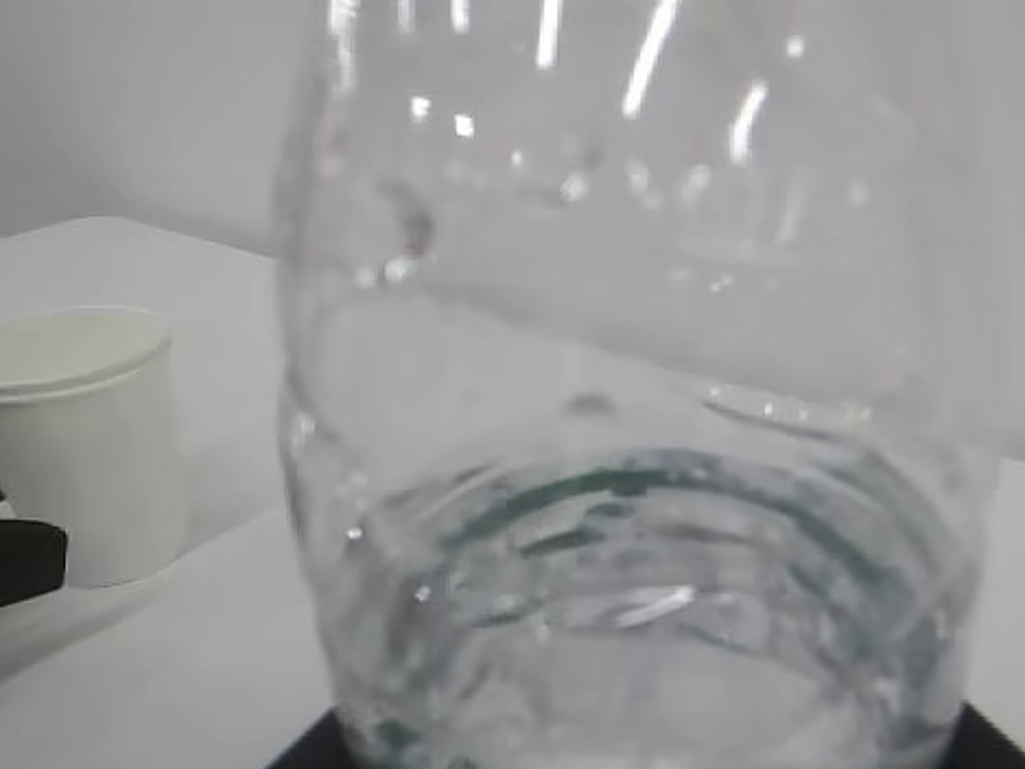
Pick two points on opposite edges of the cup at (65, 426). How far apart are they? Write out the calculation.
Physical size ≈ 10.2 cm
Edge pixels: (54, 311), (82, 585)
Size in the image = √((82 − 54)² + (585 − 311)²) = 275 px
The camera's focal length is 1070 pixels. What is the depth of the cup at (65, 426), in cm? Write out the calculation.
Depth = focal length × physical size / size in the image = 1070 × 10.2 / 275 = 39.7 cm
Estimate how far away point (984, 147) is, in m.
0.423
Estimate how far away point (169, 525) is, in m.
0.414
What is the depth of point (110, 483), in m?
0.384
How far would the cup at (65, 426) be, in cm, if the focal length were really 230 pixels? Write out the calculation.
Depth = focal length × physical size / size in the image = 230 × 10.2 / 275 = 8.5 cm
